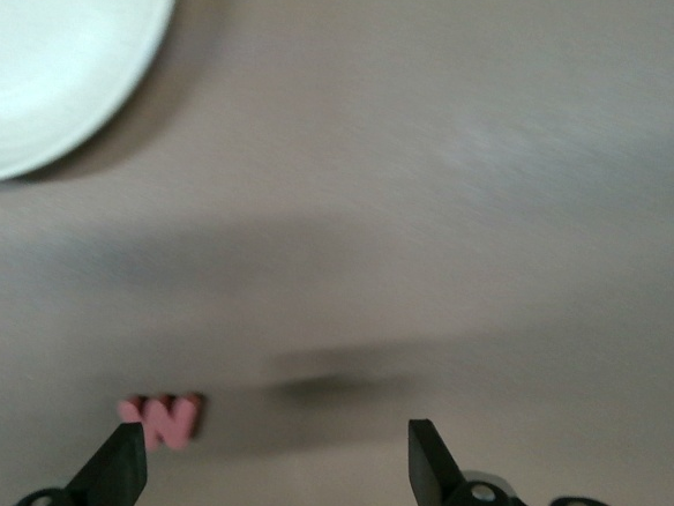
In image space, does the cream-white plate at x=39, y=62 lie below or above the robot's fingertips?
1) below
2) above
2) above
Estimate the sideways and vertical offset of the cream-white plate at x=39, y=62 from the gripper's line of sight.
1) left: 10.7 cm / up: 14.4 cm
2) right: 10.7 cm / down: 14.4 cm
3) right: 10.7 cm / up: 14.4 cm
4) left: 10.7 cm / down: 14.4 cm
1) left: 10.7 cm / up: 14.4 cm
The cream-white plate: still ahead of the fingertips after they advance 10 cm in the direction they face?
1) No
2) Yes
1) No
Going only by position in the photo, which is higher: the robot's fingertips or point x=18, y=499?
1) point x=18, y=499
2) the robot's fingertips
2) the robot's fingertips
